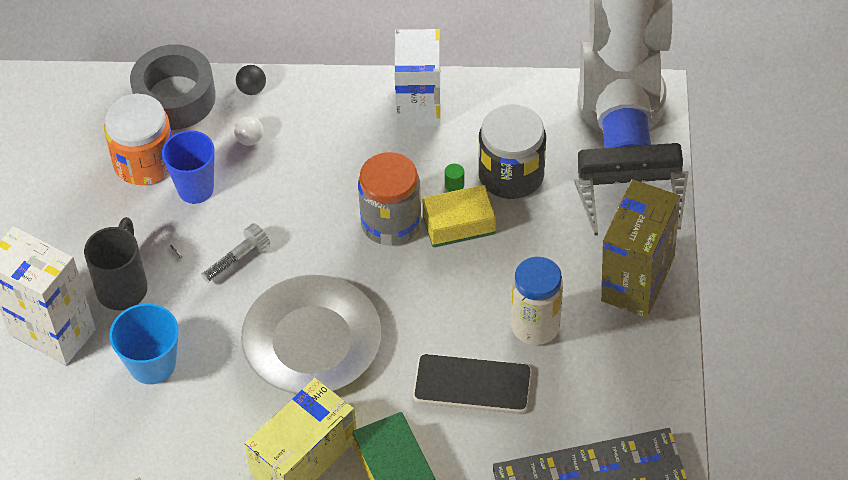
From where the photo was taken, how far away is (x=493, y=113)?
8.320 feet

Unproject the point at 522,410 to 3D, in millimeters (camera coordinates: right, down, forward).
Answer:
(123, 212, 2397)

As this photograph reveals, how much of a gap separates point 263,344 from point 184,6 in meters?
1.312

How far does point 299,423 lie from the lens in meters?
2.310

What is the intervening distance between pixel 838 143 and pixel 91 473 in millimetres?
1608

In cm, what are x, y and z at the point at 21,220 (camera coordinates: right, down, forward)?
(-53.9, -2.6, 258.1)

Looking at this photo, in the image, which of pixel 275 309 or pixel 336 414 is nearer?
pixel 336 414

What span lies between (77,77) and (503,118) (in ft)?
2.051

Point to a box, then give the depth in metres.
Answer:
[639,247], 2.330 metres

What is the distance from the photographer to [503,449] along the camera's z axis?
2.375 metres

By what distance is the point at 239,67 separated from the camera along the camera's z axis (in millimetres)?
2721

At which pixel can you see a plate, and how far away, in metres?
[311, 333], 2.469 metres

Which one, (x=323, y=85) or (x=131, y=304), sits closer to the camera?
(x=131, y=304)

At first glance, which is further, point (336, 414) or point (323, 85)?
point (323, 85)

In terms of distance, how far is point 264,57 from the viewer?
3.538 m

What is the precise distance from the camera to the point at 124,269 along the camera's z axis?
2429 mm

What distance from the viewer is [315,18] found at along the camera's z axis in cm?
358.8

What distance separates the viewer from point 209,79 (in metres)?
2.648

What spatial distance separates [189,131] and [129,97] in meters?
0.095
